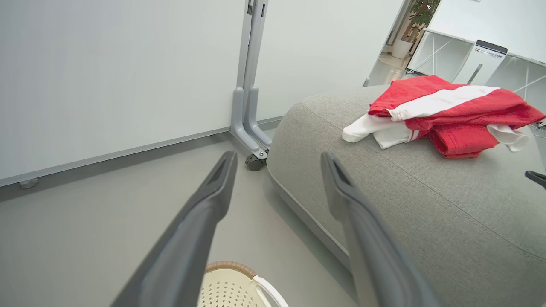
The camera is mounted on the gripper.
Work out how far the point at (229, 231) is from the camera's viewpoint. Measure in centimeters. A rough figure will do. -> It's about 54 centimeters away.
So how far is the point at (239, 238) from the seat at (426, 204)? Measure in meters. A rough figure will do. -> Around 0.41 meters, point to point.
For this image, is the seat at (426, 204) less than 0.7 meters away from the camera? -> Yep
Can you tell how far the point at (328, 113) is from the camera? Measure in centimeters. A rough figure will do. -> Its depth is about 46 centimeters.
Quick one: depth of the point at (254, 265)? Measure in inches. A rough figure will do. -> I'd say 19 inches.
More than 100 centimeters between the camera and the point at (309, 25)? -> Nope
